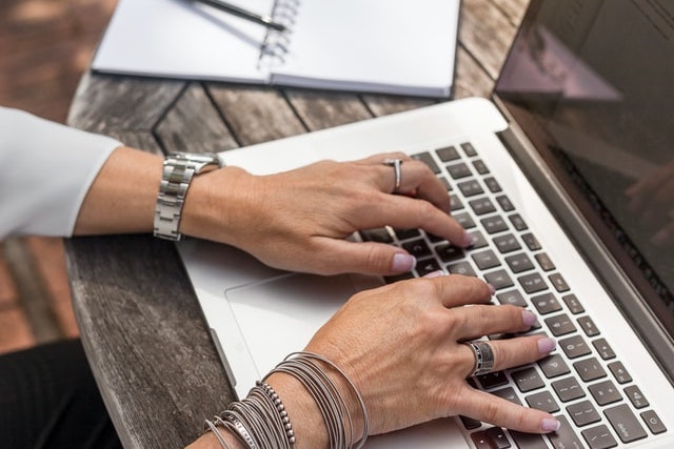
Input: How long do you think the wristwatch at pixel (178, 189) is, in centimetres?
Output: Around 5.8 centimetres
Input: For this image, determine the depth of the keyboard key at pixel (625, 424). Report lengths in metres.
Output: Around 0.700 metres
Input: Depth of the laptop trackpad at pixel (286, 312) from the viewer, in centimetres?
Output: Around 74.4 centimetres
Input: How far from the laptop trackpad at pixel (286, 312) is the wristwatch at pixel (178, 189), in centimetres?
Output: Around 11.0 centimetres
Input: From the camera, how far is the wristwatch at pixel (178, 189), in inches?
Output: Around 30.6 inches
